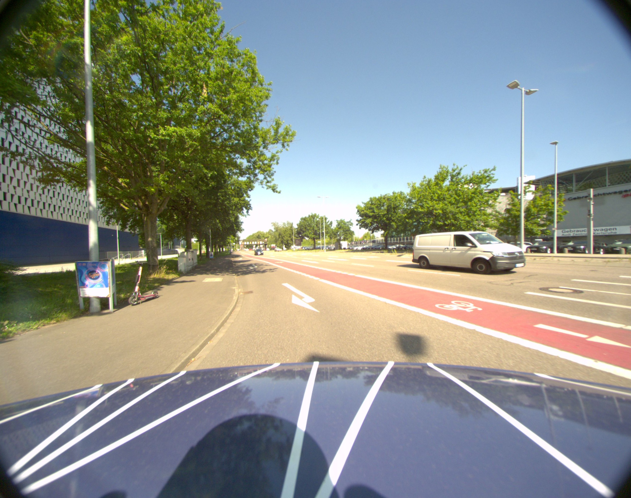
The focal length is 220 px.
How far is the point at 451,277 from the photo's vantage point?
991 cm

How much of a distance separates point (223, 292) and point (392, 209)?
121ft

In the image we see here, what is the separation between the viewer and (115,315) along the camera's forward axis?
226 inches

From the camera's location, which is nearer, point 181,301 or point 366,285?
point 181,301

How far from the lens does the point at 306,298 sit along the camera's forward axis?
24.6 ft

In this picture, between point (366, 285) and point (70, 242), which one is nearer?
point (366, 285)

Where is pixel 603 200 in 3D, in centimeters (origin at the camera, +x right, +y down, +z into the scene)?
(3912, -701, 3026)

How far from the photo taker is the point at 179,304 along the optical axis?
22.3 feet

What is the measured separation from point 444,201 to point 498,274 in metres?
27.6

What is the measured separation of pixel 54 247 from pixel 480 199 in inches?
1991

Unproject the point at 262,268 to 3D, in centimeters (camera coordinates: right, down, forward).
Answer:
(-457, 145, 1871)

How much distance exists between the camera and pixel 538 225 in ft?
78.2

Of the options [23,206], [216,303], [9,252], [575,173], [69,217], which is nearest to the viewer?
[216,303]

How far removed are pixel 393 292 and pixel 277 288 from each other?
4714 millimetres

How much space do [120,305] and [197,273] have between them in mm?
9636

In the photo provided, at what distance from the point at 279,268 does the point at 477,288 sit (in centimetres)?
1332

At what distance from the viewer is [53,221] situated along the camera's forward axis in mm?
23664

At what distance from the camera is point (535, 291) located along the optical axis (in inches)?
267

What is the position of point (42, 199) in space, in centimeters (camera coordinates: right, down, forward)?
(-2764, -520, 2231)

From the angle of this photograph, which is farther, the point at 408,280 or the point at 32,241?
the point at 32,241

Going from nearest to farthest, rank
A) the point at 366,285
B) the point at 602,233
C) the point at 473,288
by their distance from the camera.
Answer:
the point at 473,288, the point at 366,285, the point at 602,233

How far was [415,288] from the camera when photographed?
8118 mm

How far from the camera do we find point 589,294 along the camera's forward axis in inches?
243
